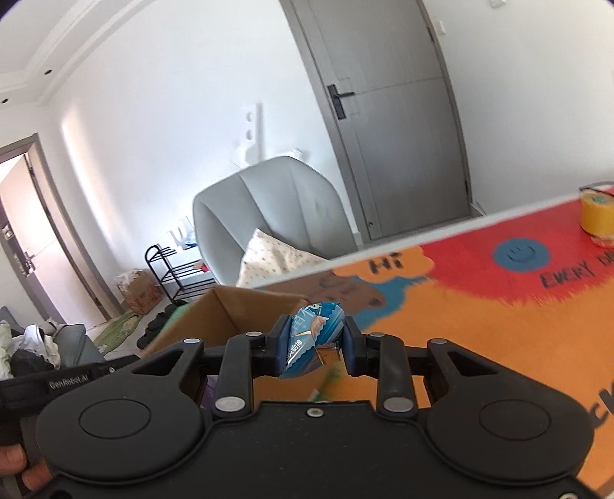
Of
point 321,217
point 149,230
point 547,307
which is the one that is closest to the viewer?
point 547,307

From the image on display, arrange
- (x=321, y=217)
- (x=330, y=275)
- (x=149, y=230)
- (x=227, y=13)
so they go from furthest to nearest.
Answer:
(x=149, y=230), (x=227, y=13), (x=321, y=217), (x=330, y=275)

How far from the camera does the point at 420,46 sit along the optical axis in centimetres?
135.6

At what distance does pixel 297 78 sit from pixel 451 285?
1.640 meters

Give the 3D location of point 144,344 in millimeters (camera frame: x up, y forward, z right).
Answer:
(-640, 1688, -1199)

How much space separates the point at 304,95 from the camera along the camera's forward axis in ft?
5.154

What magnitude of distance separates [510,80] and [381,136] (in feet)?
3.044

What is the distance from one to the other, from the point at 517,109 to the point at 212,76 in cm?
173.1

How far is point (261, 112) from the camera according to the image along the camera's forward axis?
1630 mm

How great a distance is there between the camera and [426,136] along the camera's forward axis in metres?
1.641

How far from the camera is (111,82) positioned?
148.0 centimetres

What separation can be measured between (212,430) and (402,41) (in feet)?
6.424

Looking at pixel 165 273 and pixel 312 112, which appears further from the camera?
pixel 165 273

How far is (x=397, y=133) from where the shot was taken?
165.1 cm

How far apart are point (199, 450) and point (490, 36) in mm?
1459

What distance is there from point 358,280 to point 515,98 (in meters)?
1.128

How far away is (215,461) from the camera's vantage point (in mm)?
39

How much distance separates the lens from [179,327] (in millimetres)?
299

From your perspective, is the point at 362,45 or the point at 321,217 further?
the point at 362,45

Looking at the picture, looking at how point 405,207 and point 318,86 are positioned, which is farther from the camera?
point 405,207

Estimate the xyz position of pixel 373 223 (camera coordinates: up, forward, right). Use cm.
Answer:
(20.7, 195.6, 40.7)

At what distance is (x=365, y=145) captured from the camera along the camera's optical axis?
5.590ft

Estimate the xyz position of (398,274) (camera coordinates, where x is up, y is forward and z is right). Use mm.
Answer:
(-31, 412, 124)
